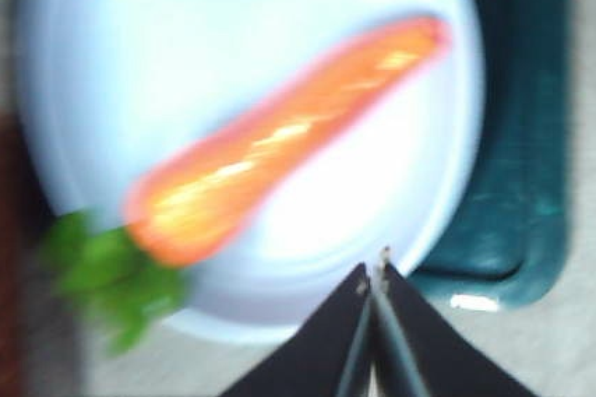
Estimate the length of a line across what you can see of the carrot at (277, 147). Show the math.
True size ≈ 13.9 cm
Edge pixels: (135, 242), (448, 36)
Apparent size = √((448 − 135)² + (242 − 36)²) = 375 px
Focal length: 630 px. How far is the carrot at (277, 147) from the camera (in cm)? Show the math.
Distance = focal length × true size ÷ apparent size = 630 × 13.9 ÷ 375 = 23.4 cm
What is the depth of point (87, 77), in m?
0.282
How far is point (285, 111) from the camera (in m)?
0.221
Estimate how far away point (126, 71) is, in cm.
28.3
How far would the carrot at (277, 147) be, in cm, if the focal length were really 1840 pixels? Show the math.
Distance = focal length × true size ÷ apparent size = 1840 × 13.9 ÷ 375 = 68.2 cm
